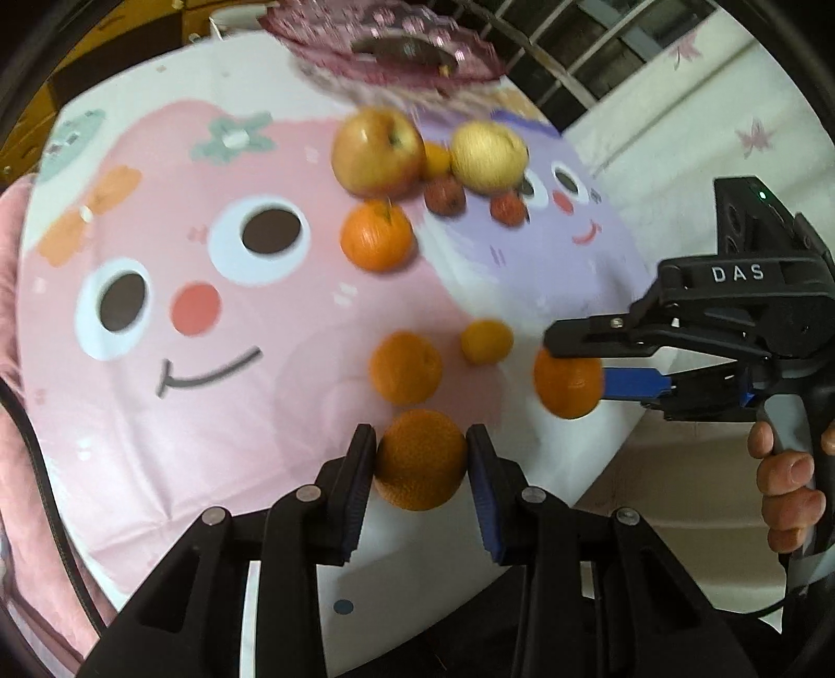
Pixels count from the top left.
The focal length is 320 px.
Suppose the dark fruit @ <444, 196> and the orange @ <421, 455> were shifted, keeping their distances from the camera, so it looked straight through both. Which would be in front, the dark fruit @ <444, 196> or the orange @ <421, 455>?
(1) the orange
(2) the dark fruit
1
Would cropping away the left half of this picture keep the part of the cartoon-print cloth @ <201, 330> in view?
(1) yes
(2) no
2
